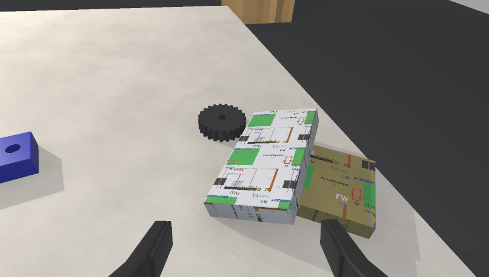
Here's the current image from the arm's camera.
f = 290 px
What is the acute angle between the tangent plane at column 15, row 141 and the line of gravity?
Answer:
90 degrees.
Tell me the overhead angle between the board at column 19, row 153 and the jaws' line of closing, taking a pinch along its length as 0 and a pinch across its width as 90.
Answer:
28 degrees.
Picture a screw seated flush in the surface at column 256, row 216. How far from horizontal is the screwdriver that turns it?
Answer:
0 degrees.
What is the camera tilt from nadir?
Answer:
50 degrees.
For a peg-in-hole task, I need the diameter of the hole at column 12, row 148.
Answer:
12 mm.
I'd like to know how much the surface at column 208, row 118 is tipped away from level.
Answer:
0 degrees.
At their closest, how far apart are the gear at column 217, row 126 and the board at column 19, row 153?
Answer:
156 mm.
